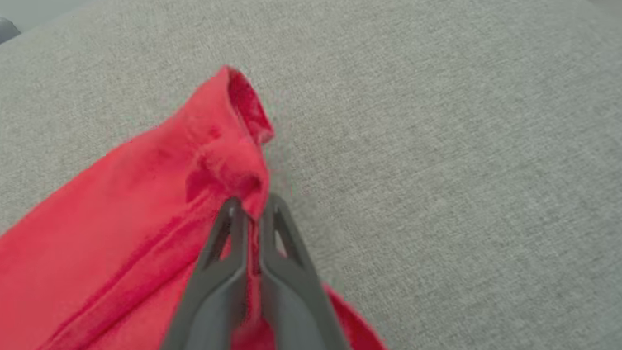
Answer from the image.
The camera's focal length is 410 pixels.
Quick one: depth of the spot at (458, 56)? approximately 0.226 meters
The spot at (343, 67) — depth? approximately 0.225 meters
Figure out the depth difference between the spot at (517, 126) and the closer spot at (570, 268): approximately 0.033 meters
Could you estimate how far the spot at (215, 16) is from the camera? approximately 0.259 meters
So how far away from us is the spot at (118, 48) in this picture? approximately 0.255 meters
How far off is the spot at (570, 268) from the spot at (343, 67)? approximately 0.134 meters
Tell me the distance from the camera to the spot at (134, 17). approximately 0.273 meters
